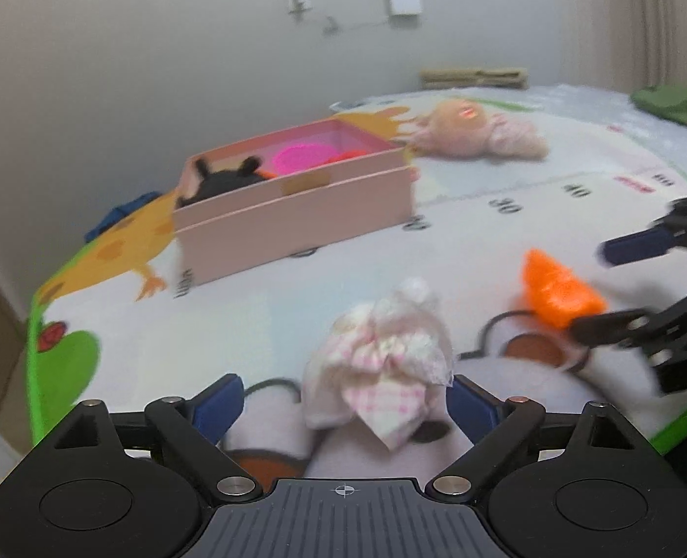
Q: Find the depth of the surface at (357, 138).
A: 15.2 inches
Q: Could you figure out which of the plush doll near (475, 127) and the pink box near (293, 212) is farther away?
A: the plush doll
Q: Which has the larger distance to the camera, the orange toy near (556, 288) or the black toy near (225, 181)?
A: the black toy
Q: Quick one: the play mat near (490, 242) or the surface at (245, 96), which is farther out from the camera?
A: the surface at (245, 96)
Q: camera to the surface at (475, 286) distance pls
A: 9.3 inches
